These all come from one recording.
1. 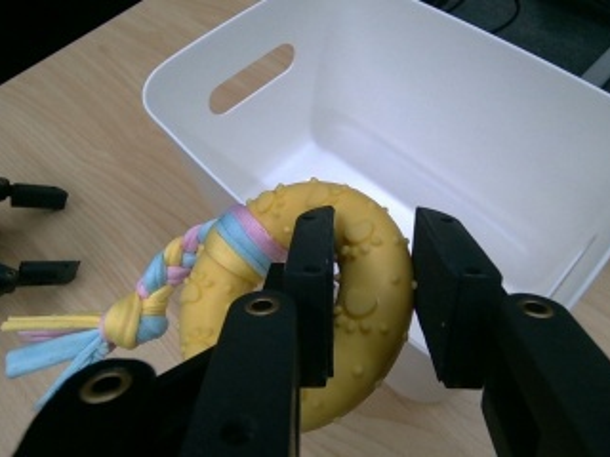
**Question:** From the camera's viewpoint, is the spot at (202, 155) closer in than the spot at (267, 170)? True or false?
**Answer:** true

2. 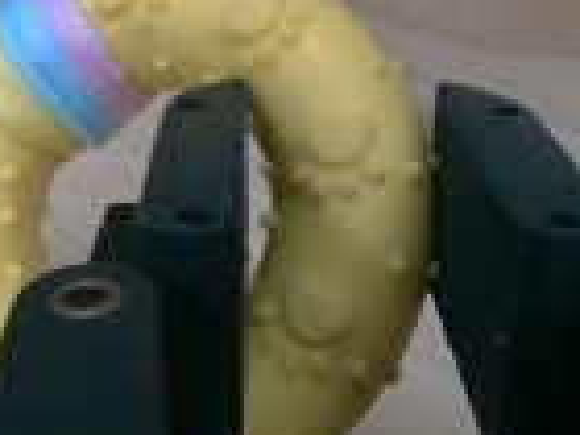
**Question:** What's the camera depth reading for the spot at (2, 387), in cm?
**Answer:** 6 cm

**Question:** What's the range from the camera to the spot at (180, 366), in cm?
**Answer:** 8 cm

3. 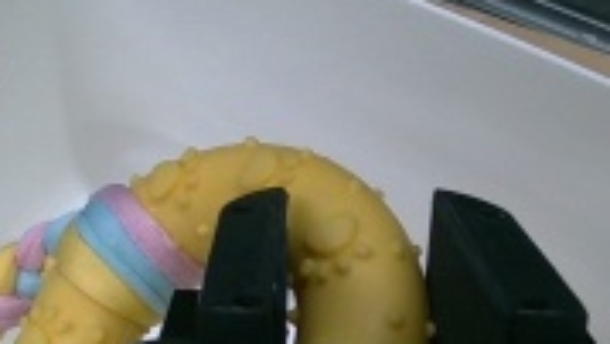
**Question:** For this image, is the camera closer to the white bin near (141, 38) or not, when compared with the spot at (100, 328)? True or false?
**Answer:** false

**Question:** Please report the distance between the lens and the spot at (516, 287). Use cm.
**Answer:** 8 cm

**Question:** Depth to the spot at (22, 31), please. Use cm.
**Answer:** 30 cm

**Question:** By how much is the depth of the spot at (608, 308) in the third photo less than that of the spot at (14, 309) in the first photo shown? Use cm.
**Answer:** 11 cm

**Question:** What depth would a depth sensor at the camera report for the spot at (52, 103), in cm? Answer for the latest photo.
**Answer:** 33 cm

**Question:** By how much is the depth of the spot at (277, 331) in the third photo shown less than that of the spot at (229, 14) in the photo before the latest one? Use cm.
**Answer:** 3 cm

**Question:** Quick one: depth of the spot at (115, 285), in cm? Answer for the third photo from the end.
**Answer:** 36 cm

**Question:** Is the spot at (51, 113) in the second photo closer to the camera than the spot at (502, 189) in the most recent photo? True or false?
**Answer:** true

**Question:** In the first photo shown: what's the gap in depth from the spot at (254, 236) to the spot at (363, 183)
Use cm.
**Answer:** 26 cm

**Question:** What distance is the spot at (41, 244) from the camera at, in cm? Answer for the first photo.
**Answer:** 39 cm

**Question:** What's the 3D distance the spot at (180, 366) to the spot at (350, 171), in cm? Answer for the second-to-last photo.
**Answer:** 3 cm

